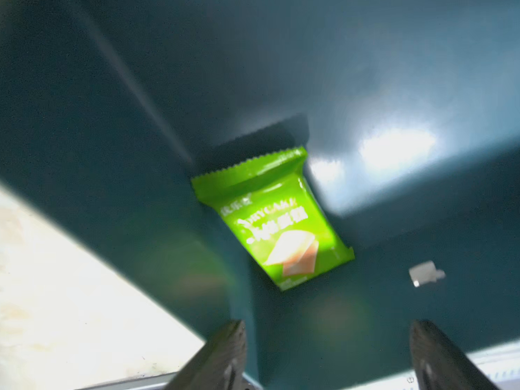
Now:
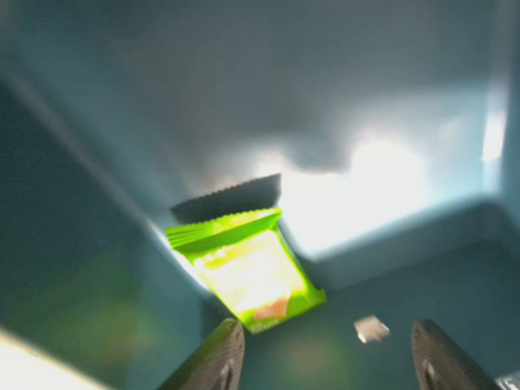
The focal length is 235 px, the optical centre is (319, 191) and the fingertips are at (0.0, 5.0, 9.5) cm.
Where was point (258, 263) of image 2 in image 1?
[284, 213]
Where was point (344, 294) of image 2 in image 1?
[374, 250]
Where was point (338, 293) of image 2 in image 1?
[366, 250]
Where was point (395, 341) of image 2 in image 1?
[449, 289]
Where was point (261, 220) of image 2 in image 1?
[286, 164]
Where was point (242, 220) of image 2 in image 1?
[266, 164]
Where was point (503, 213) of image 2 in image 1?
out of view
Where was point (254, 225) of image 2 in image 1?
[278, 170]
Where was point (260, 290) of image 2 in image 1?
[287, 243]
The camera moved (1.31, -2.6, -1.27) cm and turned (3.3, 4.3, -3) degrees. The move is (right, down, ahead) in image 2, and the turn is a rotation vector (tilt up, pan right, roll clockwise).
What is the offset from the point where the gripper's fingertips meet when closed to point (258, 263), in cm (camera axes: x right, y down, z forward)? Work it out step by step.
In image 1: (284, 213)
Lens distortion: small, but non-square pixels can throw off triangulation
Depth by eye ≈ 14.5 cm
Right of the camera ≈ -3.8 cm
Down from the camera ≈ 4.2 cm
From the fingertips = (right, down, depth) − fingertips = (-3.8, 4.2, 14.5) − (0.0, 5.0, 9.5) = (-3.8, -0.8, 5.0) cm
Between the fingers? no
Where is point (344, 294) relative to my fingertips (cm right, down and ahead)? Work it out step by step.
In image 1: (374, 250)
Lens distortion: small, but non-square pixels can throw off triangulation
Depth by eye ≈ 17.8 cm
Right of the camera ≈ 1.9 cm
Down from the camera ≈ 7.3 cm
From the fingertips = (right, down, depth) − fingertips = (1.9, 7.3, 17.8) − (0.0, 5.0, 9.5) = (1.9, 2.3, 8.3) cm
Between the fingers? no
